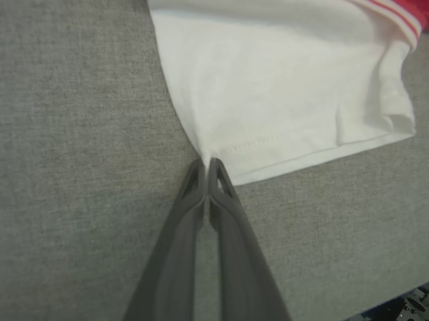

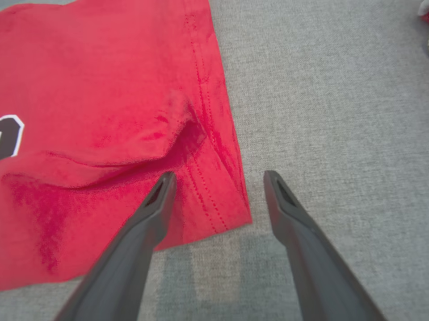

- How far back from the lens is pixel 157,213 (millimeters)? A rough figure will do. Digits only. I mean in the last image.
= 81
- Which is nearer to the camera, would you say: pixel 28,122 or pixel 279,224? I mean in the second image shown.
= pixel 279,224
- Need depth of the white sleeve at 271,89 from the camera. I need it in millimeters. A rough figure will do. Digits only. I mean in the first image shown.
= 108
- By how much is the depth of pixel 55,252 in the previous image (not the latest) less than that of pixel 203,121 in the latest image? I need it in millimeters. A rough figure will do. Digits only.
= 48
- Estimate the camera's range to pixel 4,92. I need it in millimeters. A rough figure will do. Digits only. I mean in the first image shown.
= 76
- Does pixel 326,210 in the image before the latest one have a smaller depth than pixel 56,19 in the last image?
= yes
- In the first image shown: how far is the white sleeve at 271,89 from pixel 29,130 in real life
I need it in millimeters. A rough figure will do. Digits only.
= 107
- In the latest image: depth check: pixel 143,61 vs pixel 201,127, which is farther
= pixel 143,61
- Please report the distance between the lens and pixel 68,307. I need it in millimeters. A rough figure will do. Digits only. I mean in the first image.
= 84
